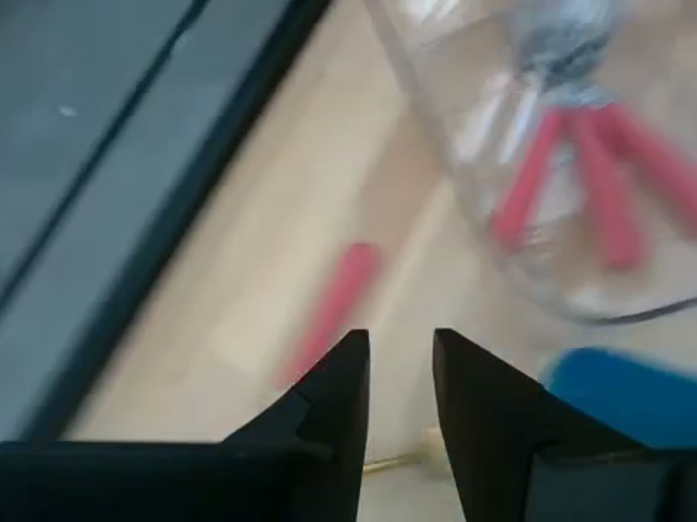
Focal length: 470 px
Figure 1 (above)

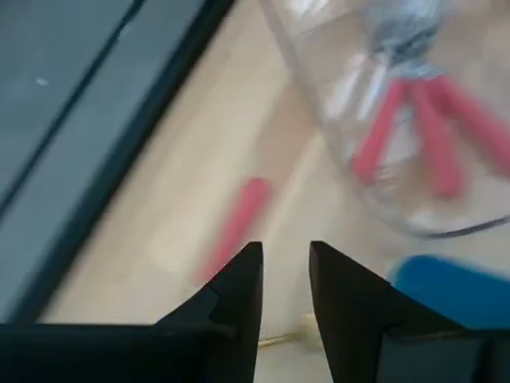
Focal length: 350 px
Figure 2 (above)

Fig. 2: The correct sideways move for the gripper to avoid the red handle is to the left.
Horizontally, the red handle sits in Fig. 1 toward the right.
